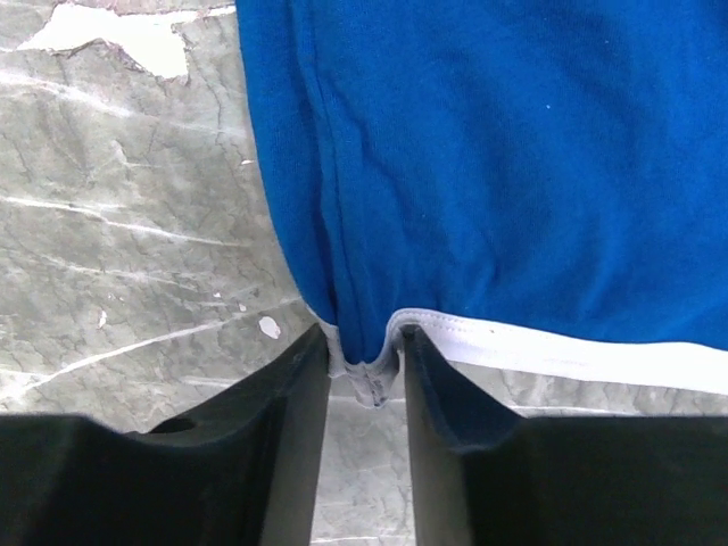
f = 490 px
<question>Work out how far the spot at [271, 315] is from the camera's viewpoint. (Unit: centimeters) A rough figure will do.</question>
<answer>Depth: 15 centimeters.</answer>
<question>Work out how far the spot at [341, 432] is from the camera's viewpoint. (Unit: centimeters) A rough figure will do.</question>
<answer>Depth: 17 centimeters.</answer>
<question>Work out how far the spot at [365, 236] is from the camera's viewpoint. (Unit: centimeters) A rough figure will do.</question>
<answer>Depth: 13 centimeters.</answer>
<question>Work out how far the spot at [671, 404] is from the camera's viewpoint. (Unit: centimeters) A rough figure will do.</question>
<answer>Depth: 19 centimeters.</answer>
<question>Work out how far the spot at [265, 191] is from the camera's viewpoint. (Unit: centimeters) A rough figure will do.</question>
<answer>Depth: 13 centimeters.</answer>
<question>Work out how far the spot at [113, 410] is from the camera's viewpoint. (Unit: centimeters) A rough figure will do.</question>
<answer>Depth: 16 centimeters.</answer>
